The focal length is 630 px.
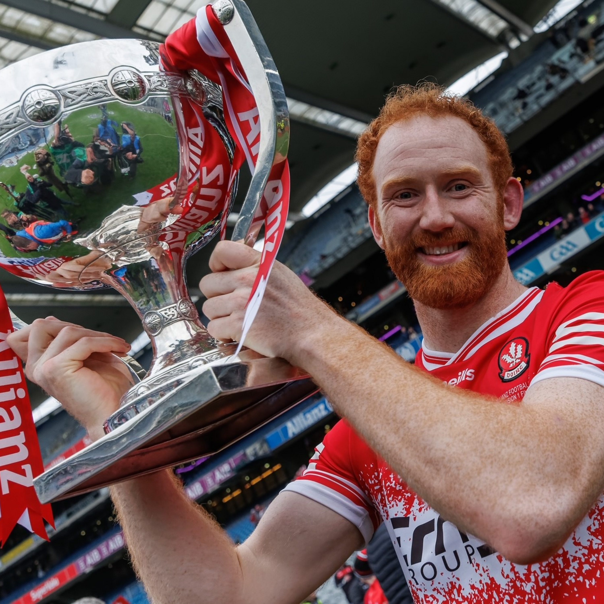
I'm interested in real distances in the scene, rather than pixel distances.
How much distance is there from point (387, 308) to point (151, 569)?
14.2 meters

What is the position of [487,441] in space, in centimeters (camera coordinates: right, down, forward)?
(18, 13, 60)

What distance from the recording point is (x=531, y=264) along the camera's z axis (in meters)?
11.2

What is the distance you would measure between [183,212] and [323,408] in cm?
1168

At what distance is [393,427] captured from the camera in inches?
24.3

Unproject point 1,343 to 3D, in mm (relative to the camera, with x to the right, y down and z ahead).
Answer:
(-415, 58, 873)

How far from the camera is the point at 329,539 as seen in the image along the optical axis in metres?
1.01

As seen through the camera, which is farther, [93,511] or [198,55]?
[93,511]

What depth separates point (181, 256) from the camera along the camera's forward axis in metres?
0.82

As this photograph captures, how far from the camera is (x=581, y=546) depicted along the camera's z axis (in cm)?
74

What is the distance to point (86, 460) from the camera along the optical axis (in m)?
0.59

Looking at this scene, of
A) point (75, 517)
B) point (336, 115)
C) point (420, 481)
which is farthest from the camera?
point (75, 517)

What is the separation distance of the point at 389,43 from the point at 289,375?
12403mm

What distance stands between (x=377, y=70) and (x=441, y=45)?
1352 mm

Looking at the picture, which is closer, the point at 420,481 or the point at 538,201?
the point at 420,481

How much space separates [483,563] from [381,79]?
42.8 ft

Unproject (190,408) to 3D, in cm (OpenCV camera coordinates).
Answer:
(-10, 9, 55)

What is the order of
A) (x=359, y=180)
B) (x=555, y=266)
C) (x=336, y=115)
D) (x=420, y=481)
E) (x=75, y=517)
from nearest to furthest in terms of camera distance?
(x=420, y=481) → (x=359, y=180) → (x=555, y=266) → (x=336, y=115) → (x=75, y=517)

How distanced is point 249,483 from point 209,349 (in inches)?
615

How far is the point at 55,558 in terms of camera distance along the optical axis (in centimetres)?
1717

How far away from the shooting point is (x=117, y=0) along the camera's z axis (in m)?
8.49

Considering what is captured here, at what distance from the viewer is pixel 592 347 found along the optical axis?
71 centimetres
